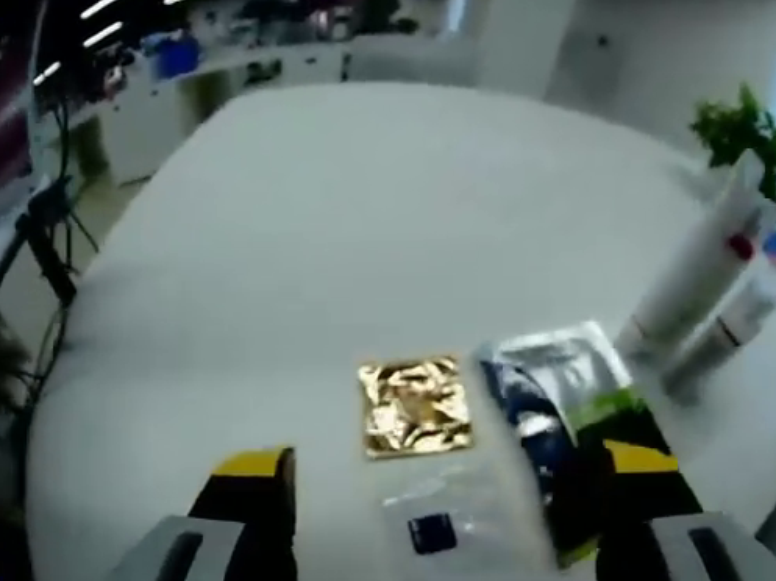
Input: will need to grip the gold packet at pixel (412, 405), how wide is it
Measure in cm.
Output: 6.2 centimeters
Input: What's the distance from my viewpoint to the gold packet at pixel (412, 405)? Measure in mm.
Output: 194 millimeters
